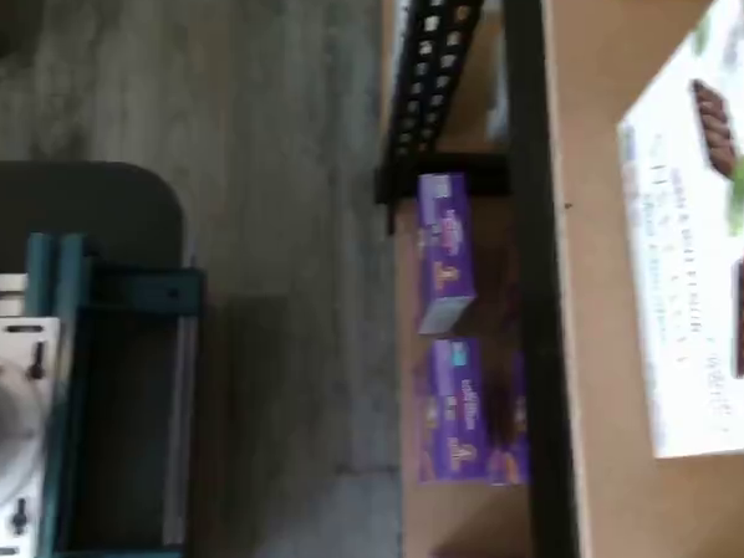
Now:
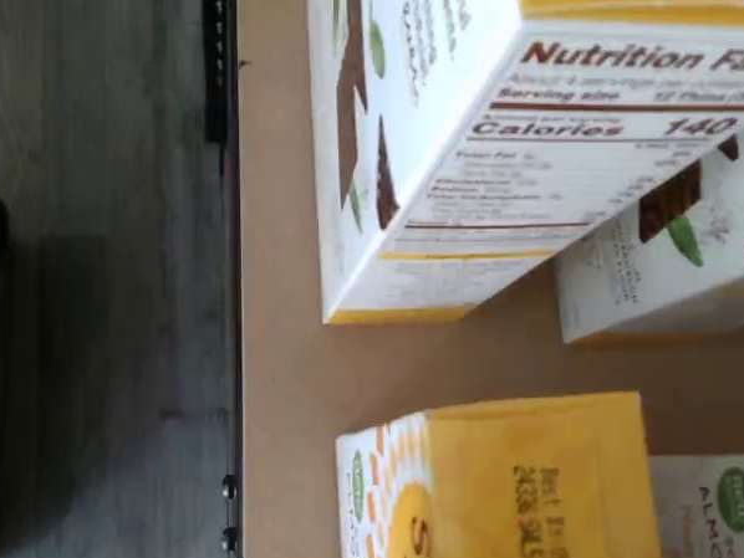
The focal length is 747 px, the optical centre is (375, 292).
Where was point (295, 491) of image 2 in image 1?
out of view
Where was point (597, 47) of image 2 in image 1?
out of view
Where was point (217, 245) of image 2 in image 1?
[385, 305]
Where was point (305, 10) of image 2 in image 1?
[619, 154]
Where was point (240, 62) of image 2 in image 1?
[564, 204]
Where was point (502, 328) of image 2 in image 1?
out of view
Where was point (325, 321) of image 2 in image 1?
[657, 456]
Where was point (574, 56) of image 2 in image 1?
out of view
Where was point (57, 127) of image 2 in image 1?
[241, 194]
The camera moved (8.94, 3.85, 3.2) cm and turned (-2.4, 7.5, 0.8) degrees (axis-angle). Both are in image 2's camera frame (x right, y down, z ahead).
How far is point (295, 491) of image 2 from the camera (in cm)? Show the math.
Match in image 1: out of view, so can't triangulate
Estimated depth ≈ 25.8 cm
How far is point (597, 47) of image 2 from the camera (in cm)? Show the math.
Match in image 1: out of view, so can't triangulate
Estimated depth ≈ 9.6 cm
